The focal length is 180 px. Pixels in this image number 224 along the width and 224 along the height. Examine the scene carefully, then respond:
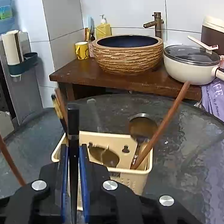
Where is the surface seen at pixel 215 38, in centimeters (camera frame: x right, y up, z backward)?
(54.9, 35.0, -77.4)

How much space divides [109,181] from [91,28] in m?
1.266

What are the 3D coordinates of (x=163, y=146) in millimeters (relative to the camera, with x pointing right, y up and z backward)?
(144, -96, -489)

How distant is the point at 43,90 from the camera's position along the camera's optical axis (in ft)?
3.778

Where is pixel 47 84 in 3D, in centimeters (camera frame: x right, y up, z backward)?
(-41.0, 17.2, -111.3)

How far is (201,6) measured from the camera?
0.899 meters

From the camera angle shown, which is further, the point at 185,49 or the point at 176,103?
the point at 185,49

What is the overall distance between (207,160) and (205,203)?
0.435 ft

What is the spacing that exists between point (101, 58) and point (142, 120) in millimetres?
684

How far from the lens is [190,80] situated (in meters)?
0.747

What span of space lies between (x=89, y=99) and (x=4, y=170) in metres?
0.429

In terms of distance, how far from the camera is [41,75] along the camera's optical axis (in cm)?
109.3

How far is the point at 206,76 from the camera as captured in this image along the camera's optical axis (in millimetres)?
711

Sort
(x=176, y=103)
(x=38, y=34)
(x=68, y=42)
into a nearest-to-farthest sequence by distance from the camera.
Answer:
(x=176, y=103) → (x=38, y=34) → (x=68, y=42)

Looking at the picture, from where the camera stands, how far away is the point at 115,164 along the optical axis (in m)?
0.325

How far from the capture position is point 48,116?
0.632 metres

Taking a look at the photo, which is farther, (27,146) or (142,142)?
(27,146)

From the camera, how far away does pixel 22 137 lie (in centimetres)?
53.4

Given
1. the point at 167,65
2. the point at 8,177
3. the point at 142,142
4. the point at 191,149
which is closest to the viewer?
the point at 142,142

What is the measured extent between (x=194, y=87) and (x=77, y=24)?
87.2 cm

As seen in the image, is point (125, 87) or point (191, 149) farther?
point (125, 87)

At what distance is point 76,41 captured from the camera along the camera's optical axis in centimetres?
118.3

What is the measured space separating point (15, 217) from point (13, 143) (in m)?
0.533
